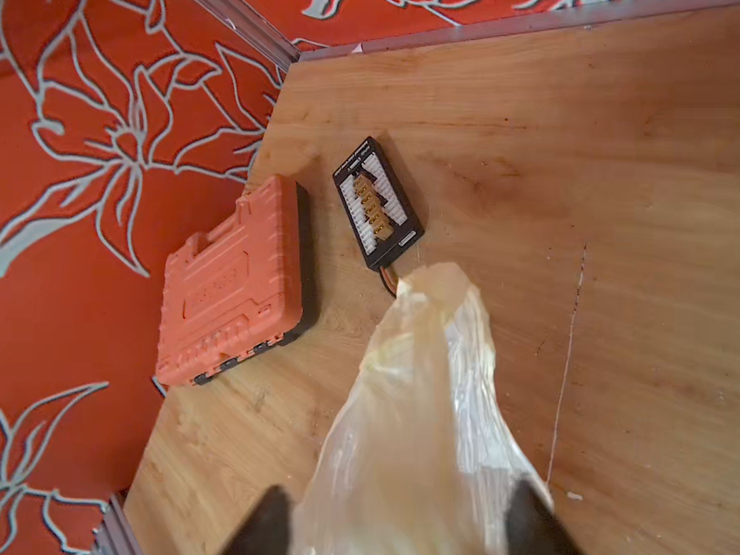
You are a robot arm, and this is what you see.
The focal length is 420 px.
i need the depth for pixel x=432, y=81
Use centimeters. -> 47.5 centimeters
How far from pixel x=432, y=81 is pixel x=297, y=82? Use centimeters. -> 28.6 centimeters
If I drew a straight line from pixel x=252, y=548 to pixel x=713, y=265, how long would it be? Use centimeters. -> 31.1 centimeters
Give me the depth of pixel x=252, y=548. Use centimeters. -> 7.6 centimeters
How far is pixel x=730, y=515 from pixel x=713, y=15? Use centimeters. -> 32.3 centimeters
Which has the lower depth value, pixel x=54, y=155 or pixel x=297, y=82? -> pixel x=54, y=155
